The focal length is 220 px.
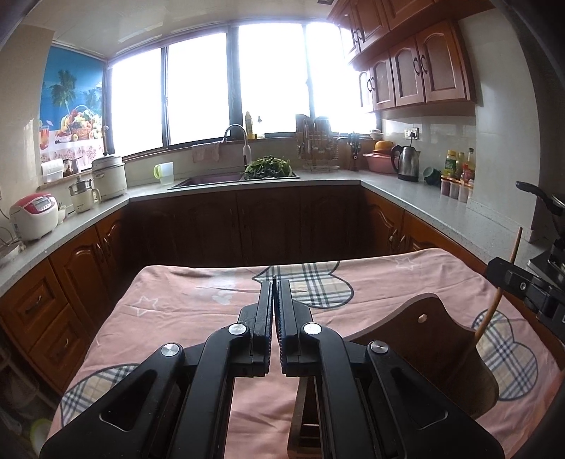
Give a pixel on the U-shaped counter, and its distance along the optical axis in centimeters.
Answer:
(424, 198), 78.6 centimeters

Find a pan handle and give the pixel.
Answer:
(537, 191)

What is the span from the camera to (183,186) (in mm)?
1265

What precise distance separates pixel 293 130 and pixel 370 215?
1092 mm

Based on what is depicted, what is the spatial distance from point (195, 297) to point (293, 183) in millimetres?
920

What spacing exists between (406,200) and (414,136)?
36.93 inches

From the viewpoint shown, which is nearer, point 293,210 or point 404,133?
point 293,210

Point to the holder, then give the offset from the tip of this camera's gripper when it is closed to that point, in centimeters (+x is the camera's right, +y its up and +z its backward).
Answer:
(434,339), offset (10.6, -3.5, 3.1)

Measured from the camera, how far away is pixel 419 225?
66.1 centimetres

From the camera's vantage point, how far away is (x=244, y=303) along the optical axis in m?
0.370

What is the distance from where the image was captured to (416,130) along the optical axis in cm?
120.6

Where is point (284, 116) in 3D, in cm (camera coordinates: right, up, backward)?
(10.5, 99.8, -170.9)

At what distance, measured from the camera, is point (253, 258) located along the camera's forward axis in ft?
4.440

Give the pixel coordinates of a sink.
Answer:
[208,181]

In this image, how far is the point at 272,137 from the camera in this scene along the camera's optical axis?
1.592 m

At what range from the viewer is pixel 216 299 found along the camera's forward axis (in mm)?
380

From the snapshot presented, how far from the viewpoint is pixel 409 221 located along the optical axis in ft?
2.372

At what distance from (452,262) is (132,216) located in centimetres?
159.7

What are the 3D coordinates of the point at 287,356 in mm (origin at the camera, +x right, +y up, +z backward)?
(6, -45, -69)

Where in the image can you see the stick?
[493,307]

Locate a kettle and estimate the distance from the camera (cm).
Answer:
(408, 162), 113.9 cm

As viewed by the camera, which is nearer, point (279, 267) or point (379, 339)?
point (379, 339)

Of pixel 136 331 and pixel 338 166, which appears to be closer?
pixel 136 331
